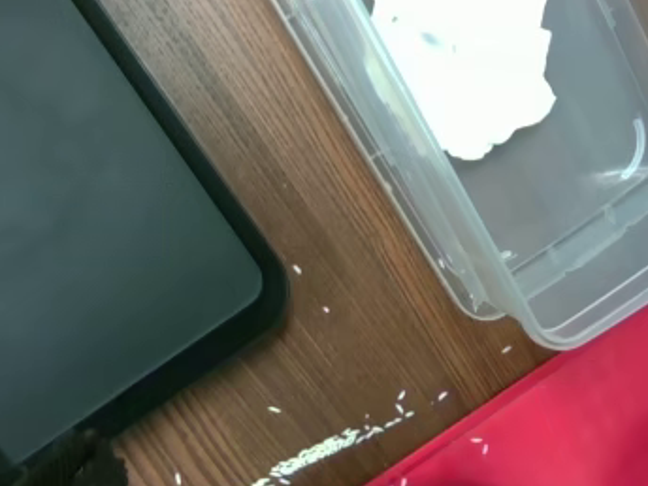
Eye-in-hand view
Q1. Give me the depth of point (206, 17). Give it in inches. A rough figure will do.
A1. Maybe 13 in.

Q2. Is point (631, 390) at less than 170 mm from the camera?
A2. No

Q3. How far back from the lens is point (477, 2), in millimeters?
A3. About 307 mm from the camera.

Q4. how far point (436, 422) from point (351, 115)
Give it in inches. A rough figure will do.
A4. Somewhere around 7 in.

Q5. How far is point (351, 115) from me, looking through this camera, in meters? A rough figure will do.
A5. Maybe 0.34 m.

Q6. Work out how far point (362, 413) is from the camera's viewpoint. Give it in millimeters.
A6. 347 mm, roughly.

